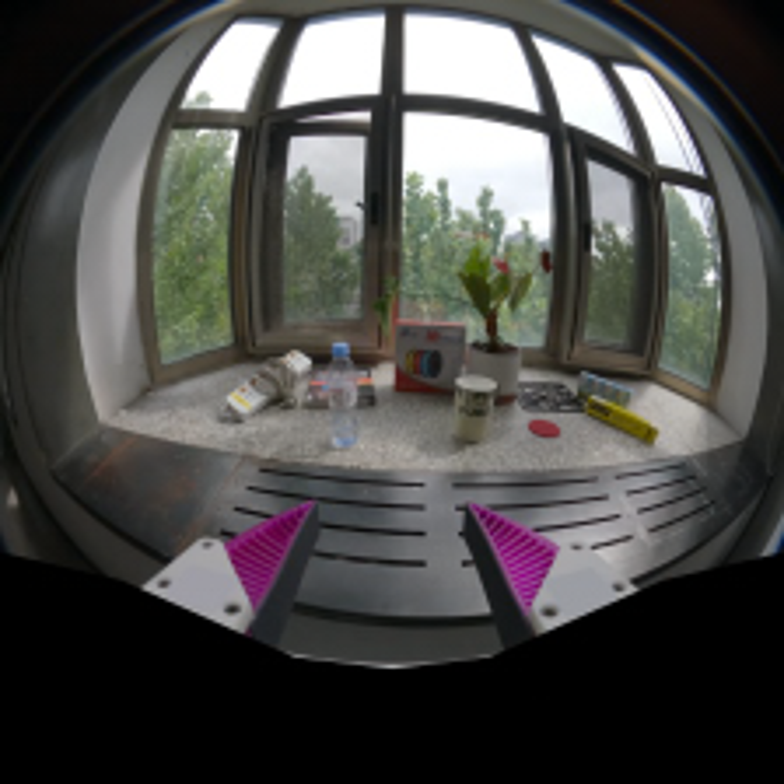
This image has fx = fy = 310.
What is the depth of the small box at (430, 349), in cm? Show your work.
Real size ≈ 20.1 cm
Opposite edges: (430, 323), (430, 390)
Apparent size = 390 - 323 = 67 px
Distance = focal length · real size / apparent size = 310 · 20.1 / 67 = 93.0 cm
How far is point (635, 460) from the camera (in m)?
0.550
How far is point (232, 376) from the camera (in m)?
1.046
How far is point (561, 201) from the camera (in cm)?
93.5
